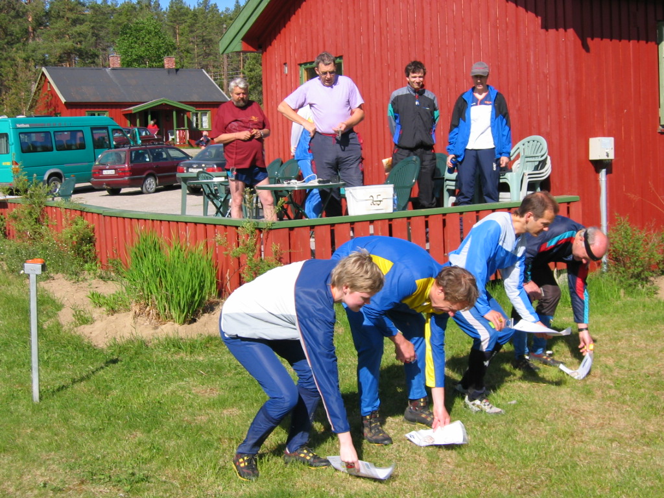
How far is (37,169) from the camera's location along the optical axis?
78.6 ft

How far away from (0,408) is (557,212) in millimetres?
4127

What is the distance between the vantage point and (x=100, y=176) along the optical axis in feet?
75.5

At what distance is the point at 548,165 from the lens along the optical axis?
9.10 metres

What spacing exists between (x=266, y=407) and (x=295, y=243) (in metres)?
3.24

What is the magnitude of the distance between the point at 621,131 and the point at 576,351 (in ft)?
13.4

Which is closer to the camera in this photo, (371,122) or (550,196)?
(550,196)

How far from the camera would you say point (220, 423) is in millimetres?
5035

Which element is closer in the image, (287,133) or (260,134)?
(260,134)

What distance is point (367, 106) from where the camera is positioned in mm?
11562

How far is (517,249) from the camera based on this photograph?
203 inches

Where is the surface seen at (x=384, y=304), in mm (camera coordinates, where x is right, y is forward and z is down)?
(306, 4371, 324)

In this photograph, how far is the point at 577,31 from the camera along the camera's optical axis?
29.7 ft

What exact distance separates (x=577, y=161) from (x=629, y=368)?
3.83 m

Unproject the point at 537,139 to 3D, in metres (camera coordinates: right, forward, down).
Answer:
(2.56, 9.27, -1.36)

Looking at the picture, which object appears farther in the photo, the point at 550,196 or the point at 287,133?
the point at 287,133

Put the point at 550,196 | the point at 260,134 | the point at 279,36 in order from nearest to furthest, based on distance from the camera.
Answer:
the point at 550,196, the point at 260,134, the point at 279,36

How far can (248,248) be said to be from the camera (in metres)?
7.10

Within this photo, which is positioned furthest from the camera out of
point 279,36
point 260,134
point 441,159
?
point 279,36

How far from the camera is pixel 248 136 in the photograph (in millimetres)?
8398

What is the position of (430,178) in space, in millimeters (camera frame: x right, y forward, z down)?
(1184, 9000, -848)

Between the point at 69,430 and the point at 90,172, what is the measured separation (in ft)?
71.6

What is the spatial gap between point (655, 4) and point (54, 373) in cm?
860
